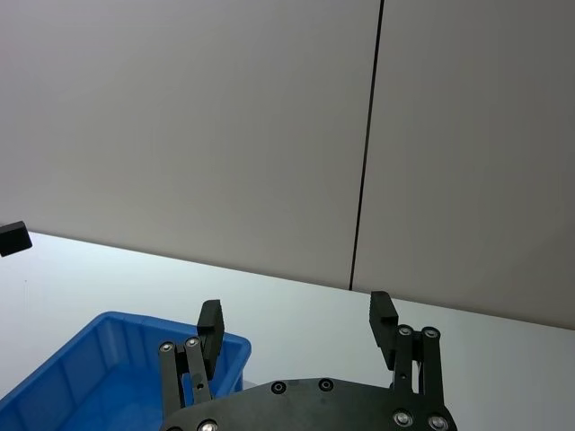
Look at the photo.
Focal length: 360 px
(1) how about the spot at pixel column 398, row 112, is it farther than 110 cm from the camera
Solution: nope
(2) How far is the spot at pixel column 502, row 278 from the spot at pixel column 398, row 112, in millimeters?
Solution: Close to 279 mm.
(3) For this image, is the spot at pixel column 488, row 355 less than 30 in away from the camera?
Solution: yep
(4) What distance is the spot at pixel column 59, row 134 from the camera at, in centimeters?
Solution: 62.0 cm.
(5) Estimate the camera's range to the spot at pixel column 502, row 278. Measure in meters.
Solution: Estimated at 0.499 m.
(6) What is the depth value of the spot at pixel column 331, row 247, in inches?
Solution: It's about 22.1 in away.
